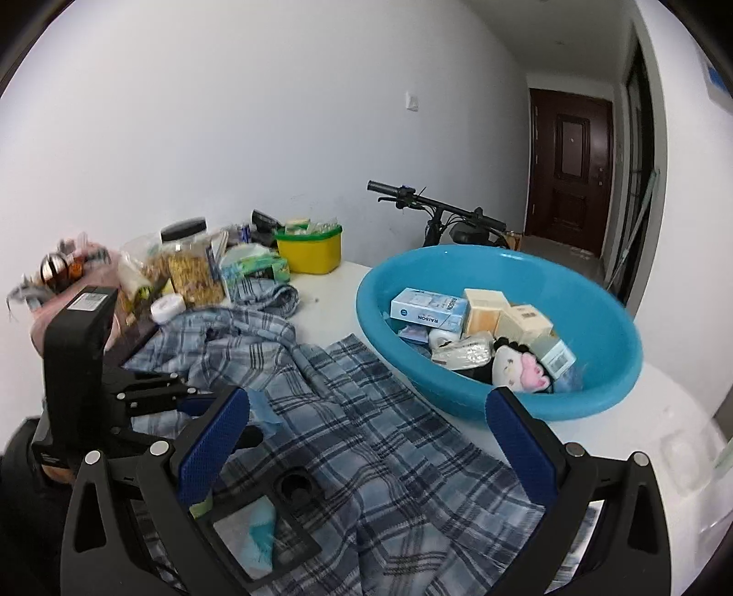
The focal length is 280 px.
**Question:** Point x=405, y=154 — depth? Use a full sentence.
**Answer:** The range from the camera to point x=405, y=154 is 120.8 centimeters.

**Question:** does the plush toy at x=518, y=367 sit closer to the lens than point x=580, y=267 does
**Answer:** yes

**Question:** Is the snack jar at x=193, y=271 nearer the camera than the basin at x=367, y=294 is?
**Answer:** no

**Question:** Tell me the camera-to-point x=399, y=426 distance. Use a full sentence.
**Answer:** The z-distance from the camera to point x=399, y=426 is 25.5 centimeters.

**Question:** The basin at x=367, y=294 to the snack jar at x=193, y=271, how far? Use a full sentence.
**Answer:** The vector from the basin at x=367, y=294 to the snack jar at x=193, y=271 has a length of 34.6 centimeters.

